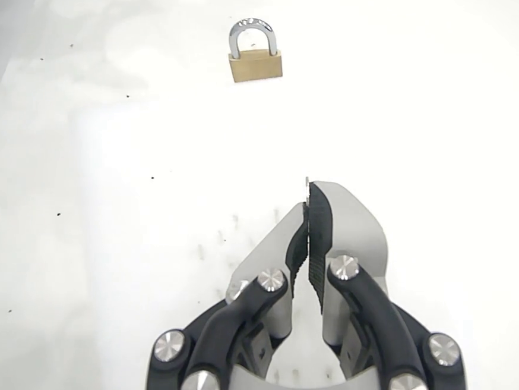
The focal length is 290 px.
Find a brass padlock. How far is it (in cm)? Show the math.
Location: (248, 63)
Edges: (249, 18), (257, 79)
Span in the image = sqrt((257 - 249)^2 + (79 - 18)^2) = 62 px
Actual span ≈ 5.0 cm
Depth = focal length * actual span / span in the image = 290 * 5.0 / 62 = 23.4 cm
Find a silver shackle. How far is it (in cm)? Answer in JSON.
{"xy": [243, 24], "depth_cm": 21.2}
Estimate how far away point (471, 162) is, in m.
0.25
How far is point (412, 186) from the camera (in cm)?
23.3
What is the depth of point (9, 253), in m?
0.20
